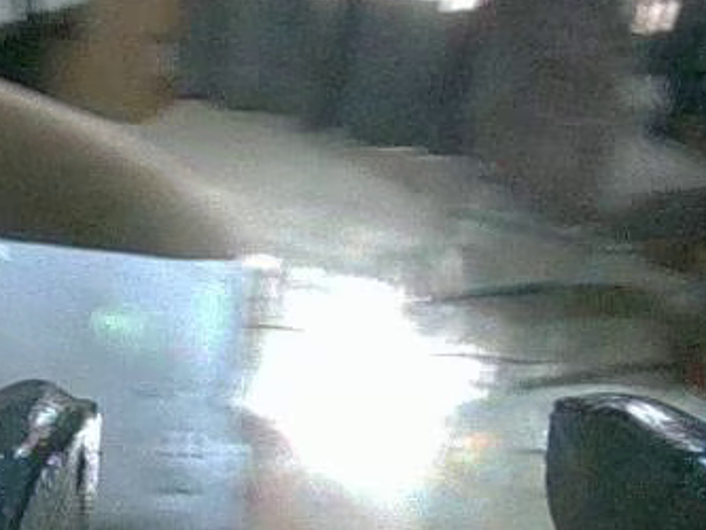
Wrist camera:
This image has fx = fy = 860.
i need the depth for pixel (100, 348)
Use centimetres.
About 58.8 centimeters.
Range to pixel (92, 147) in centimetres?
About 78.2 centimeters.
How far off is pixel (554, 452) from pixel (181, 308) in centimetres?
About 56.6 centimeters.
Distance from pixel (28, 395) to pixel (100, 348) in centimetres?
About 52.2 centimeters.
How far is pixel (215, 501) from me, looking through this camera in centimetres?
About 60.5 centimeters.
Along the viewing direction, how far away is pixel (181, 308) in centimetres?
About 65.3 centimeters.
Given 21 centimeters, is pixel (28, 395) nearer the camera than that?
Yes.
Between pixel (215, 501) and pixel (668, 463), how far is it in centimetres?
About 56.0 centimeters.
